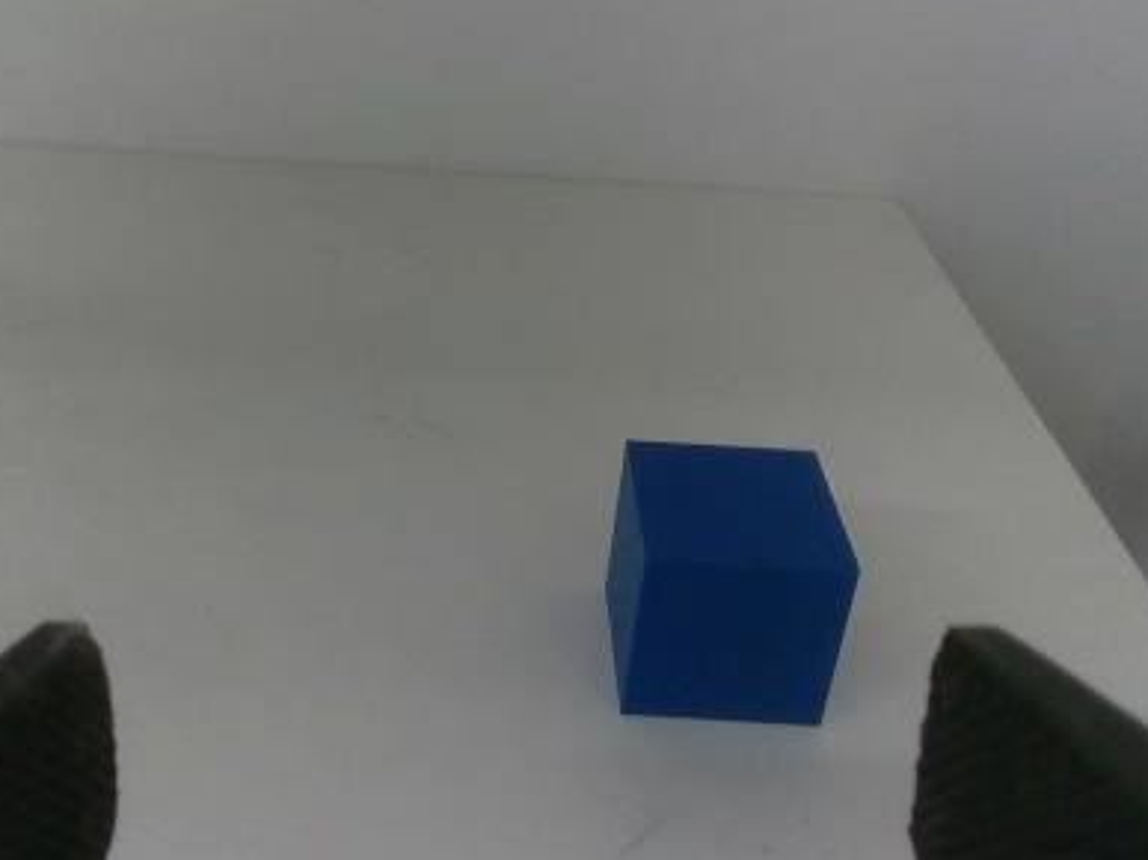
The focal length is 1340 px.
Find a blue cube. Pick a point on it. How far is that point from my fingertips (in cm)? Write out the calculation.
Where the fingertips would meet: at (529, 711), depth ~ 11.9 cm
Blue cube: at (722, 576), depth ~ 31.6 cm
Forward = object depth - fingertip depth = 31.6 - 11.9 = 19.7 cm
Right of the fingertips ~ 5.6 cm
Down from the fingertips ~ 2.1 cm
Total distance = sqrt(forward**2 + right**2 + down**2) = sqrt(19.7**2 + 5.6**2 + 2.1**2) = 20.6 cm
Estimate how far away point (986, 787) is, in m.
0.11
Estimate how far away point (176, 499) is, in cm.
40.9
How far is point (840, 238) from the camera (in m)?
0.62
